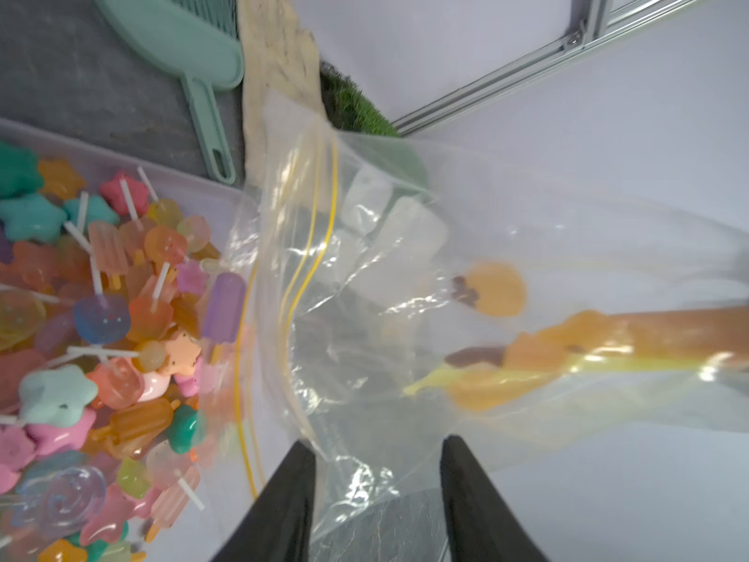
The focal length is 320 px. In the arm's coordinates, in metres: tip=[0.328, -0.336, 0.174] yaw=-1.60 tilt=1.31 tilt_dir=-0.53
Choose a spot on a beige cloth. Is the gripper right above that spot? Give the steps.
Beige cloth: pixel (282, 57)
Where the gripper would land: (128, 465)
Gap right in the picture ≈ 0.016 m
Gap up in the picture ≈ 0.372 m
Picture right, in the arm's axes = (cos(yaw), sin(yaw)) = (cos(-1.60), sin(-1.60)) = (-0.029, -1.000)
Picture up, in the arm's axes = (-sin(yaw), cos(yaw)) = (1.000, -0.029)
Move = gap right × picture right + gap up × picture up = 0.016 × (-0.029, -1.000) + 0.372 × (1.000, -0.029) = (0.372, -0.027) m
Goal = tip + move = (0.328, -0.336) + (0.372, -0.027) = (0.700, -0.363) m
Length of the move = √(0.372² + (-0.027)²) = 0.373 m
Lined up (within 0.02 m)? 0.373 ≥ 0.02, so no
